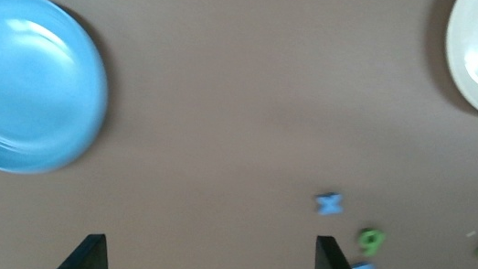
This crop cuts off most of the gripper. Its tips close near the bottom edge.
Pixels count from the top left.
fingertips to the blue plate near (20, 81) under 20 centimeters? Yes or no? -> No
